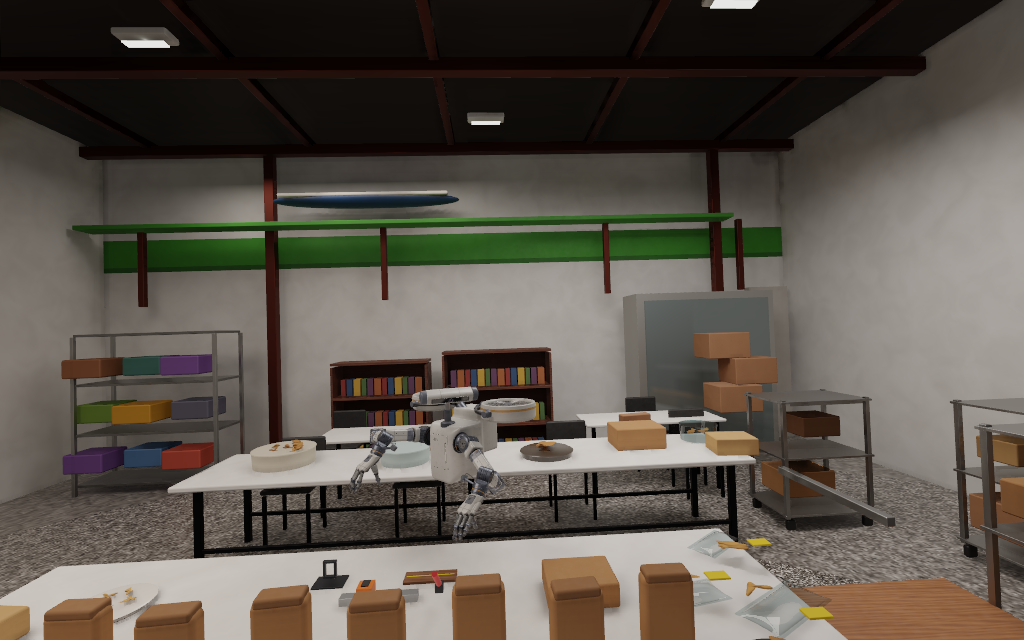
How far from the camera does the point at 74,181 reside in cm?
598.7

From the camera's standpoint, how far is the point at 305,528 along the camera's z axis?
160.55 inches

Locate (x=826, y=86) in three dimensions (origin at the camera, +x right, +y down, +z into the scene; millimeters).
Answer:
(3754, -2787, 5260)

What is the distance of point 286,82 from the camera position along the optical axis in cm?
480.8

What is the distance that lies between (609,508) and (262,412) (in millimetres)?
5127

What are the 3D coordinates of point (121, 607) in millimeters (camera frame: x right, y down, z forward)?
(-1507, 1110, 1701)

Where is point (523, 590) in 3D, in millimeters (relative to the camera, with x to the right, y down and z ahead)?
(46, 1079, 1757)

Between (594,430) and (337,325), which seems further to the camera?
(337,325)

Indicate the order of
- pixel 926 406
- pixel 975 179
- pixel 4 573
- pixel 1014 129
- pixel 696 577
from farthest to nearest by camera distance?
pixel 926 406
pixel 975 179
pixel 1014 129
pixel 4 573
pixel 696 577

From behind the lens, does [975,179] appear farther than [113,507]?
No

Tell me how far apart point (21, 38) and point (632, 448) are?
6.529 meters

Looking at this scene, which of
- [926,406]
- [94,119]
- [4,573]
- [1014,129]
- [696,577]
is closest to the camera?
[696,577]

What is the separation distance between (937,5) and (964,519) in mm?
4364

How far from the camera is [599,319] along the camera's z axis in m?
6.763

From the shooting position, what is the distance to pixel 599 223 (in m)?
6.444

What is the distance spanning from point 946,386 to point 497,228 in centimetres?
555.6

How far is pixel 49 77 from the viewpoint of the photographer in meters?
4.246

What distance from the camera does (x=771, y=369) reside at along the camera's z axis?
16.844 ft

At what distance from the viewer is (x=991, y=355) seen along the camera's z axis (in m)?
4.085

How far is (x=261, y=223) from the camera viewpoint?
19.509 ft

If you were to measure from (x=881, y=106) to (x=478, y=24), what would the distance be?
4.746m

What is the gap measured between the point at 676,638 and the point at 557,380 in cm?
537.6

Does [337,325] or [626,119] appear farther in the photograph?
[337,325]
